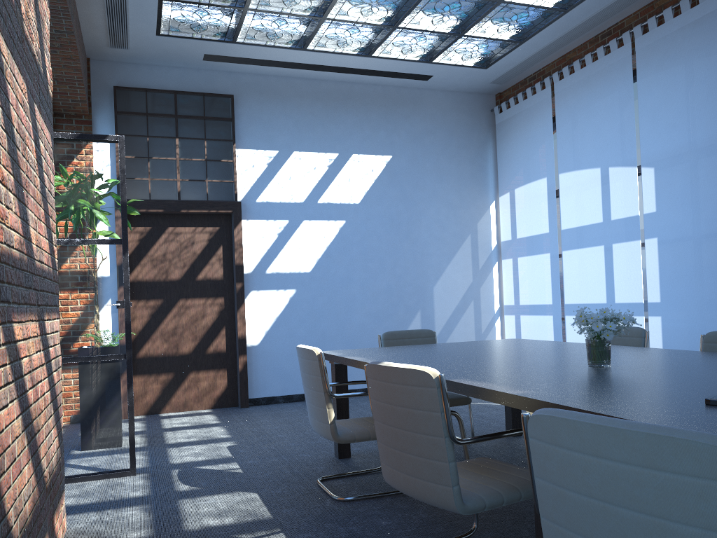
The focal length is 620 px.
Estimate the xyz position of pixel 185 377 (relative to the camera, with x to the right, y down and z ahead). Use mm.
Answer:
(-2013, 969, 7209)

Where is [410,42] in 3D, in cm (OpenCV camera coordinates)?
(57, -276, 682)

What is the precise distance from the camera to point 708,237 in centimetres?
542

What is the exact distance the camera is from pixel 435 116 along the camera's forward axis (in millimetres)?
8332

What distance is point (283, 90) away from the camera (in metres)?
7.64

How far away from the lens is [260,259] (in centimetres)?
749

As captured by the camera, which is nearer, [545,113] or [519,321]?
[545,113]

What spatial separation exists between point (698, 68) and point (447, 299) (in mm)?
3955

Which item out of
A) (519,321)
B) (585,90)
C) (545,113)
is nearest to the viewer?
(585,90)

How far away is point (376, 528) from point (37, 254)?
6.93ft

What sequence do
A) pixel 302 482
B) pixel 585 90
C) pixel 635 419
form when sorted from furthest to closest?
1. pixel 585 90
2. pixel 302 482
3. pixel 635 419

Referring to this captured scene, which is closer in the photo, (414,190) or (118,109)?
(118,109)

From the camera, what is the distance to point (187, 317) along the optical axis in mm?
7233

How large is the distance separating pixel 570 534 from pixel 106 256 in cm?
394

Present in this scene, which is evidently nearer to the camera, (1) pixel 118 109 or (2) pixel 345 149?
(1) pixel 118 109

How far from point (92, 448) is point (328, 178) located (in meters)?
4.50

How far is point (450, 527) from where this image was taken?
3.19 metres

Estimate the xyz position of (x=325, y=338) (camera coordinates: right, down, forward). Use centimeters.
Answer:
(-41, 55, 773)

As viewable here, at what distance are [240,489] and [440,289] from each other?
4827 millimetres

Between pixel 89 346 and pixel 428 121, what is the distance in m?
5.50

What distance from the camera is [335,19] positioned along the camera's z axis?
6.19 m

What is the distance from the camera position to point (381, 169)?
804 cm

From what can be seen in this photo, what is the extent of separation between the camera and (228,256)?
7.41 meters
